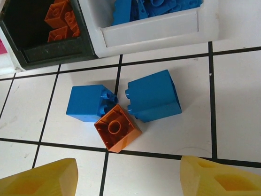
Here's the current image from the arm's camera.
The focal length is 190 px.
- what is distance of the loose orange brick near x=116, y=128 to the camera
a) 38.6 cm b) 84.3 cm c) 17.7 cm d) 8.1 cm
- c
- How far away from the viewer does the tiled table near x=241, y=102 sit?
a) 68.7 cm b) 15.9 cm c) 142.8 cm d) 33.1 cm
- b
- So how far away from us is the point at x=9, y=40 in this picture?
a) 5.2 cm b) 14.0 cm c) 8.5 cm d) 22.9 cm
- d
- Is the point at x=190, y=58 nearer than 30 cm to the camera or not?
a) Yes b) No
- a
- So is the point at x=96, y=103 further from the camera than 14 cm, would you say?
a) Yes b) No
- a
